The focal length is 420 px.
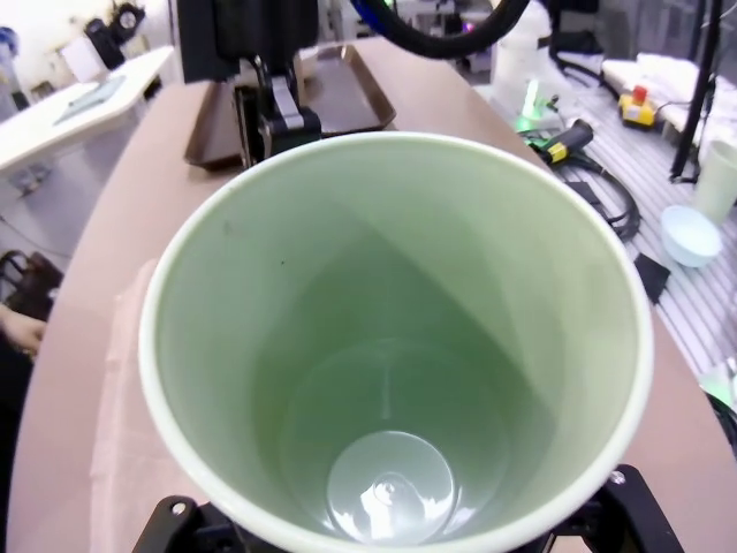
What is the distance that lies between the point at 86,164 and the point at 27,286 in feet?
5.408

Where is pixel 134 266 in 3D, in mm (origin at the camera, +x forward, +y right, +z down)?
(406, -255, -18)

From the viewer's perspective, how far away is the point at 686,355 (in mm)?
423

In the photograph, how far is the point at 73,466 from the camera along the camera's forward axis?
25.7 centimetres

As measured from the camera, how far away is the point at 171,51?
1.097 metres

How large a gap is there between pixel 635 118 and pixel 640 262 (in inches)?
19.28

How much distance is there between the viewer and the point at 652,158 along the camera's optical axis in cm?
71.1

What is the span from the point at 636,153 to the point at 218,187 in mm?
802

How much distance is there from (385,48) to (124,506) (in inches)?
35.05

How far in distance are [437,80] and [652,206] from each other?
17.34 inches

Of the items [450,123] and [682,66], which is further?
[682,66]

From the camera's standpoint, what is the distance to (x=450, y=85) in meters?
0.632

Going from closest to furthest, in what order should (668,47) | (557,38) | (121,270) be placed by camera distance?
(121,270) → (557,38) → (668,47)

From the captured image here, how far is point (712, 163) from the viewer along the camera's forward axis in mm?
470

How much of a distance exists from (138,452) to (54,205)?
280.6cm

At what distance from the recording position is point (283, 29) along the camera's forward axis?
0.185m

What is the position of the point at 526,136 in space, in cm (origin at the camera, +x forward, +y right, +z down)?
(77.5, 32.3, -29.8)

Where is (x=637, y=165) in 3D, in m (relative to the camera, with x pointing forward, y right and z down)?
(0.695, 0.539, -0.236)

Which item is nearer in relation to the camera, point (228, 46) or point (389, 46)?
point (228, 46)

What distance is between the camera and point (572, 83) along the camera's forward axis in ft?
3.165

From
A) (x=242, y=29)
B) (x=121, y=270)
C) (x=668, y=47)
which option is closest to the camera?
(x=242, y=29)

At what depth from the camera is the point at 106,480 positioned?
24.9cm

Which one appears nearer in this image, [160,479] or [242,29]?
[242,29]
